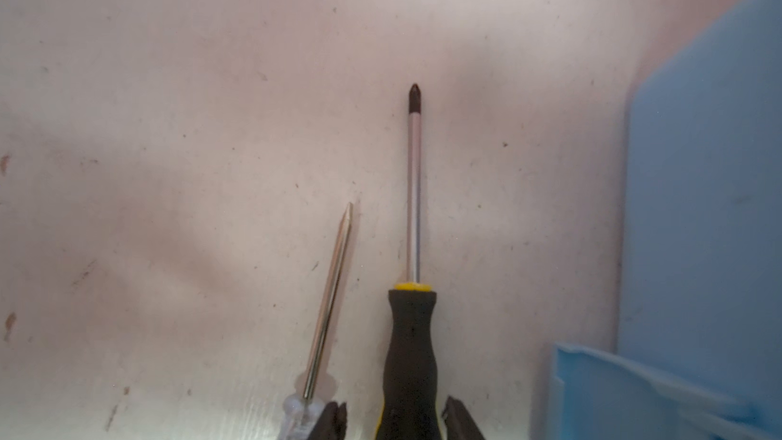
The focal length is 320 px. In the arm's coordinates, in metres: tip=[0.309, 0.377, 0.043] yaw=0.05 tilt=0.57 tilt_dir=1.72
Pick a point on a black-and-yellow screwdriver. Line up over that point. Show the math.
Black-and-yellow screwdriver: at (409, 347)
Going straight down, the gripper lands at: (386, 403)
Gap right in the picture ≈ 0.008 m
Gap up in the picture ≈ 0.017 m
Picture right, in the arm's axes = (cos(yaw), sin(yaw)) = (cos(0.05), sin(0.05)) = (0.999, 0.050)
Picture up, in the arm's axes = (-sin(yaw), cos(yaw)) = (-0.050, 0.999)
Move = gap right · picture right + gap up · picture up = 0.008 · (0.999, 0.050) + 0.017 · (-0.050, 0.999) = (0.007, 0.017) m
Goal = tip + move = (0.309, 0.377) + (0.007, 0.017) = (0.316, 0.394) m
Length of the move = √(0.007² + 0.017²) = 0.018 m
Already lined up (within 0.02 m)? 0.018 < 0.02, so yes
